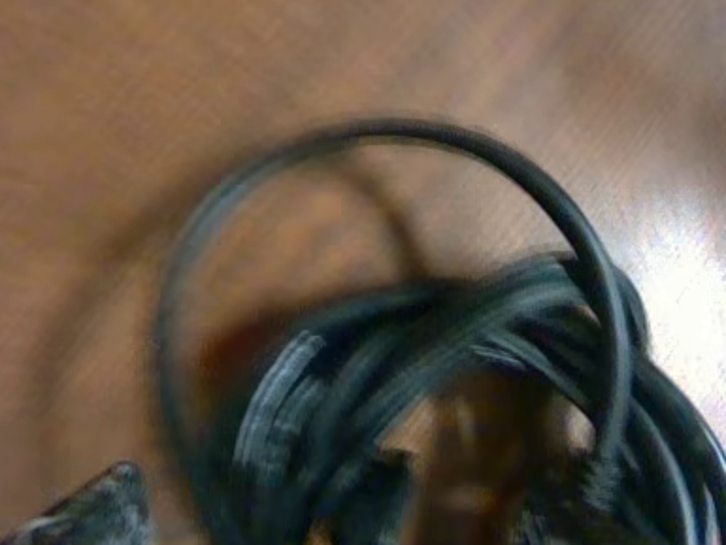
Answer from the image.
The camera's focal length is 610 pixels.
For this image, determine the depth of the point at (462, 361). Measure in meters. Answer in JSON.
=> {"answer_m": 0.149}
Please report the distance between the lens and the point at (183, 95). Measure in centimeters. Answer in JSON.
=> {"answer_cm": 14.5}
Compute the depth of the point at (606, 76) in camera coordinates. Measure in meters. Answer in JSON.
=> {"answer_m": 0.164}
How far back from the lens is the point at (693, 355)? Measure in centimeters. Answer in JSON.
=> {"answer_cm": 16.5}
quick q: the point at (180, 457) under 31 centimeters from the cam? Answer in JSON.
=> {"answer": true}
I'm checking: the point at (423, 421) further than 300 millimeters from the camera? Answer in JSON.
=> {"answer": false}
